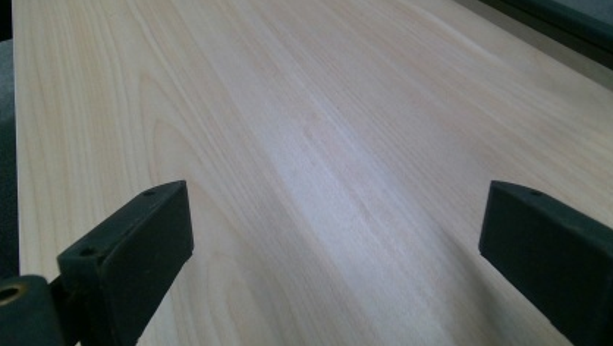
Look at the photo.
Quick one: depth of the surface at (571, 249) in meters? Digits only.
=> 0.065
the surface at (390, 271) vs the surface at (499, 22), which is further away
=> surface at (499, 22)
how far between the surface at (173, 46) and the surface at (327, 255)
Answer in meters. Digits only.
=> 0.160
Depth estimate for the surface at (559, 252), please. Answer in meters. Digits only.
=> 0.067
